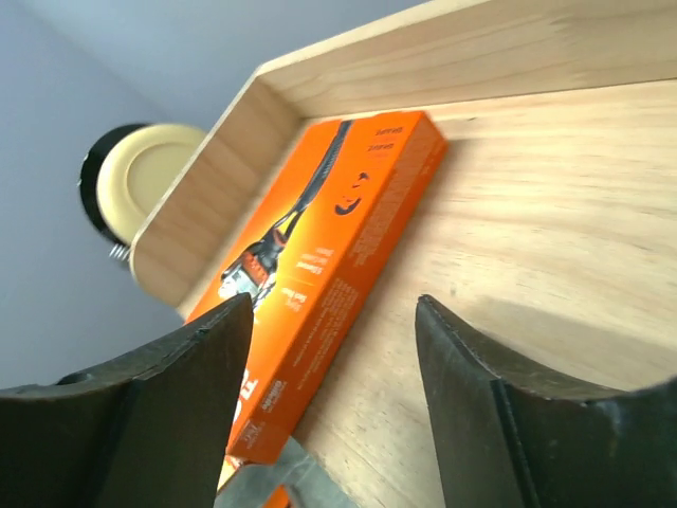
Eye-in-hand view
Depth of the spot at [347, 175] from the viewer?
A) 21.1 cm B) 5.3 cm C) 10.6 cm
A)

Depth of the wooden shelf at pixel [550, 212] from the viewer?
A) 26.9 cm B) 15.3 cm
B)

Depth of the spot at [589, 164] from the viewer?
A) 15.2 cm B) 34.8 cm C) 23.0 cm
A)

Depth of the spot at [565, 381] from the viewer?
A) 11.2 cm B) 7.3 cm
B)

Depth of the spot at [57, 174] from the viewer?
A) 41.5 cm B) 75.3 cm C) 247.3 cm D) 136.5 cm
B)

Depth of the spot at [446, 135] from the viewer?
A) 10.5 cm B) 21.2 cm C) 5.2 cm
B)

